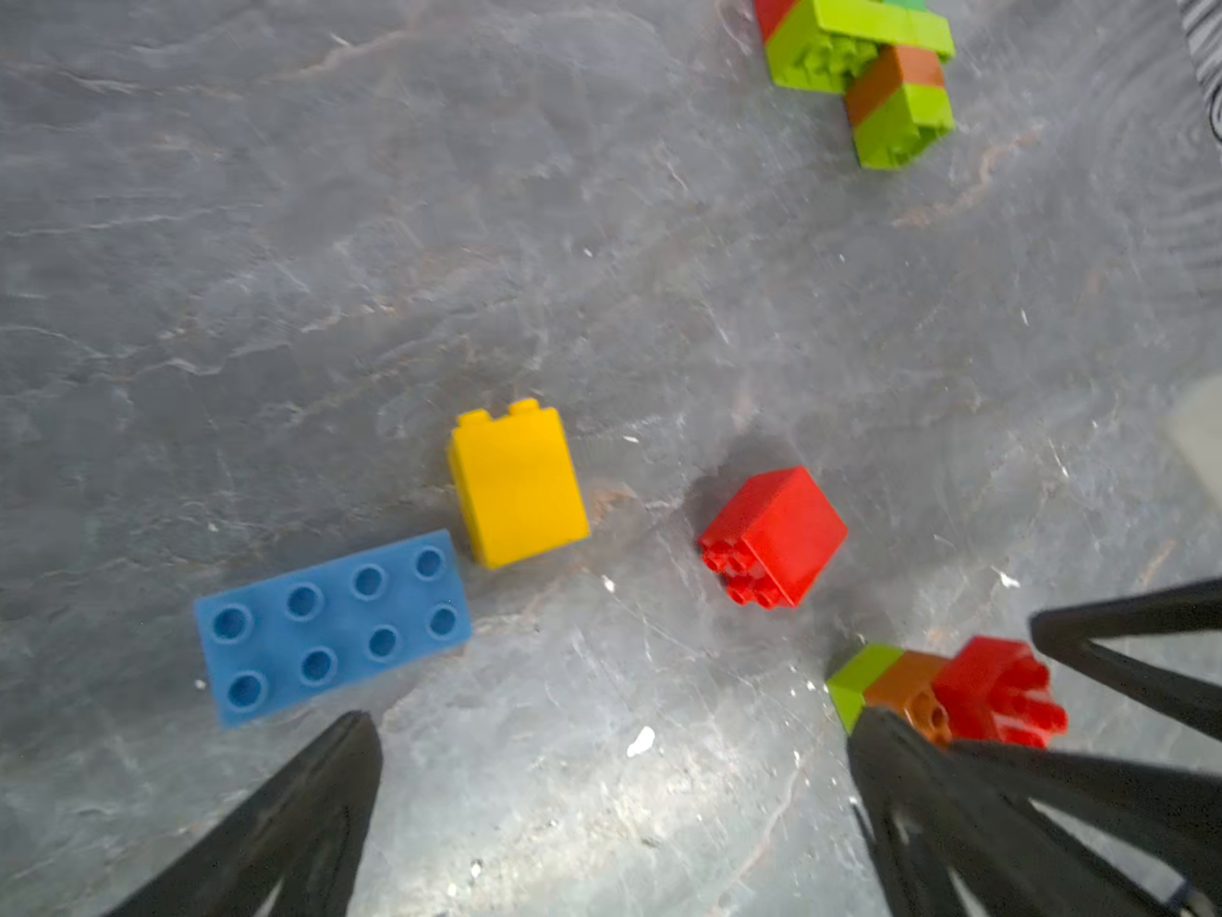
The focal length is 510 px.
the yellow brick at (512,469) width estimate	3 cm
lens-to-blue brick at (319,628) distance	14 cm
